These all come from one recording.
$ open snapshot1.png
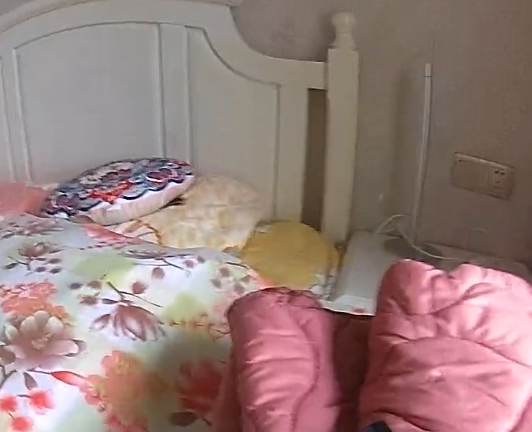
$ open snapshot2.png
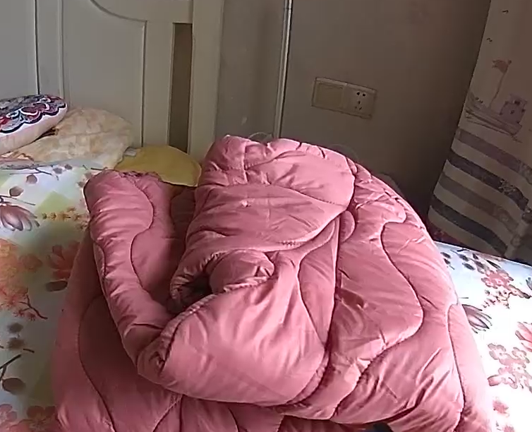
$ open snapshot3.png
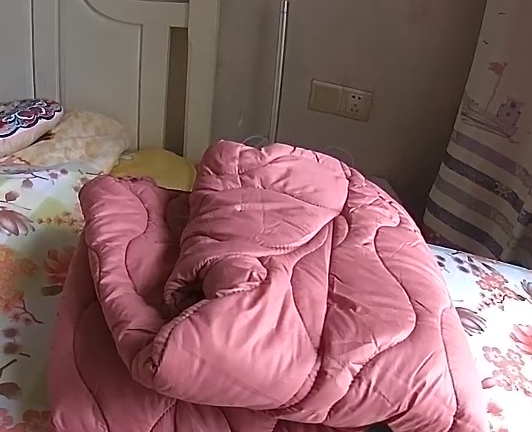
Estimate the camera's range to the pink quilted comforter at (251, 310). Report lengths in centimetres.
~21.2 centimeters
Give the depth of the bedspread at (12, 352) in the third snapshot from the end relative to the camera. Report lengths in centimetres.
~32.3 centimeters
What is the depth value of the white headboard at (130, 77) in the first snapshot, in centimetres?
~122.4 centimeters
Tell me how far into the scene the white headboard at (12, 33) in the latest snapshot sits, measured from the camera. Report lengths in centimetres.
~109.3 centimeters
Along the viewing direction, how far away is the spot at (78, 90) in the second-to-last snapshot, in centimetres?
~118.6 centimeters
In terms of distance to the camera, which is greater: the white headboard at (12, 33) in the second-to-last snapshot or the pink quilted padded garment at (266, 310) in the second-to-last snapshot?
the white headboard
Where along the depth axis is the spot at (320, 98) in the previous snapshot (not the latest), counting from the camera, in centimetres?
~124.4 centimeters
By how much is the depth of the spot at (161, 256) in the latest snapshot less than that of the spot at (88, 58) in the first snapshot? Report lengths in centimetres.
92.6 centimeters
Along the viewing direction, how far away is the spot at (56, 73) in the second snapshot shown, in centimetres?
~116.1 centimeters
